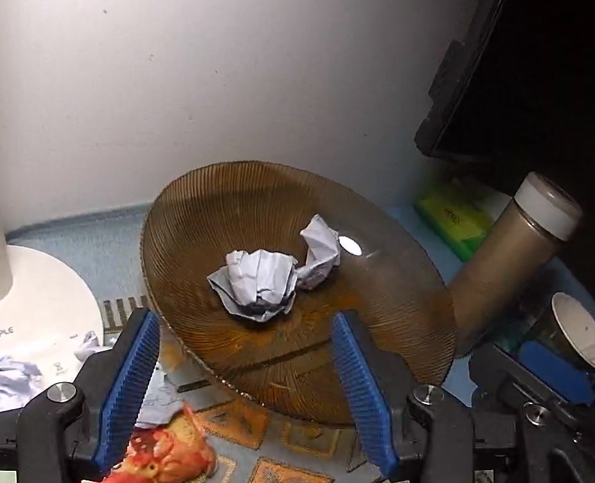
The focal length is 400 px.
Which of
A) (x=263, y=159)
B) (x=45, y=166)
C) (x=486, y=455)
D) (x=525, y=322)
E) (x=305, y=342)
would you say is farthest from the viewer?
(x=525, y=322)

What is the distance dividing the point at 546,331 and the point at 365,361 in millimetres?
285

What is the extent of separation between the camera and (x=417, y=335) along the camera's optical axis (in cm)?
33.9

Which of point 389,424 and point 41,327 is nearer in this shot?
point 389,424

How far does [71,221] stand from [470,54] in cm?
37.7

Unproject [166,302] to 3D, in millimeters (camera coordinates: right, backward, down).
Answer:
(-92, -270, 45)

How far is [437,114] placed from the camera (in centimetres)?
32.8

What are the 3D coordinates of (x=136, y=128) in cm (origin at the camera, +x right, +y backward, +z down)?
(-12.8, -28.8, -9.0)

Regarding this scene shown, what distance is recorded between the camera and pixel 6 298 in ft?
0.745

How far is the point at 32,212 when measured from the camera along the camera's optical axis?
279 millimetres

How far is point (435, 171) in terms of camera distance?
0.611 m

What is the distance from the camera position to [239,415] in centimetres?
26.7

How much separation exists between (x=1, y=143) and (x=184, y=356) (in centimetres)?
21.5

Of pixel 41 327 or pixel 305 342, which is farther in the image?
pixel 305 342

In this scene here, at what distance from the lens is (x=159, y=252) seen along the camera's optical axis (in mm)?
290

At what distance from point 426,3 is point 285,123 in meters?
0.210

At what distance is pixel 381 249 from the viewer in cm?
40.4
